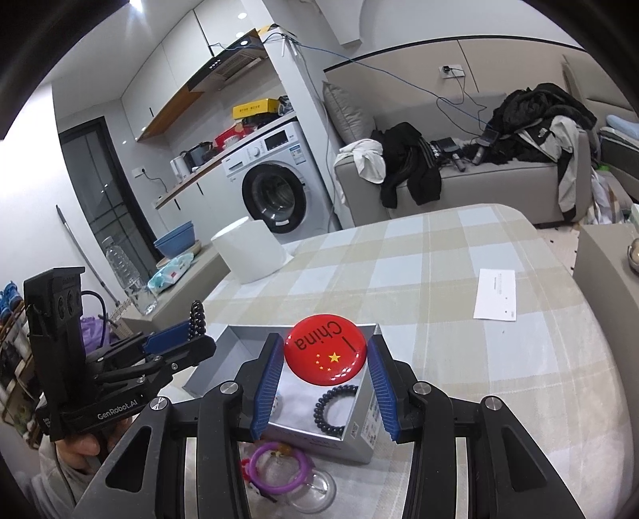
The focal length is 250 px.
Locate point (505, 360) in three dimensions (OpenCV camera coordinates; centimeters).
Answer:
(16.0, 7.5, 16.8)

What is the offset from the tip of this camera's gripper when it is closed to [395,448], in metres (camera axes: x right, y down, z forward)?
(0.052, 0.097, 0.022)

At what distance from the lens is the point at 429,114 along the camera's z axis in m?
1.217

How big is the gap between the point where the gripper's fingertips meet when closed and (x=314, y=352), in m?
0.014

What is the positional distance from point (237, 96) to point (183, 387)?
2.279 metres

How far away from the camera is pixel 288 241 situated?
1552 mm

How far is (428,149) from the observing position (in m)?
1.078

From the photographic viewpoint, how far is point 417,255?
362 mm

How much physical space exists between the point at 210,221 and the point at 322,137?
118.1cm

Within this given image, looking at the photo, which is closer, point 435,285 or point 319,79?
point 435,285

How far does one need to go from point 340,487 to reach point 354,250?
37.9 centimetres

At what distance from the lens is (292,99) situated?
108.6 centimetres

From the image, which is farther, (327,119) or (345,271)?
(327,119)

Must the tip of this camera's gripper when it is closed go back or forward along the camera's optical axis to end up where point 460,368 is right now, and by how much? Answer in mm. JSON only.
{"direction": "forward", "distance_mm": 57}

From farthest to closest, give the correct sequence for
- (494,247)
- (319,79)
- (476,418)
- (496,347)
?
1. (319,79)
2. (494,247)
3. (496,347)
4. (476,418)

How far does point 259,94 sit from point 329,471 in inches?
88.60

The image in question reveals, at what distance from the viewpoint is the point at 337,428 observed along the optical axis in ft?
0.588

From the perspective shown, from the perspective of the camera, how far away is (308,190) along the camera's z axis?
1.376m

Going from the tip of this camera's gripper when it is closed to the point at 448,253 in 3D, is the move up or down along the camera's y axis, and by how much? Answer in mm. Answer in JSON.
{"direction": "up", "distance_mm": 72}

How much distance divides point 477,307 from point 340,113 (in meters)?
1.332

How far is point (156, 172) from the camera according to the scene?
192.3 cm

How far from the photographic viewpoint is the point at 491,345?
0.188 metres

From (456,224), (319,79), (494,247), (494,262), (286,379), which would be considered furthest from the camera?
(319,79)

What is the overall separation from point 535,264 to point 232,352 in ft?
1.319

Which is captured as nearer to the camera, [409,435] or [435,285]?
[409,435]

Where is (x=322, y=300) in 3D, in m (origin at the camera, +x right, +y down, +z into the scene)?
(-0.007, 0.034, 0.359)

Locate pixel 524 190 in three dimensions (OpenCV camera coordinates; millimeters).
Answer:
(872, -383, 775)
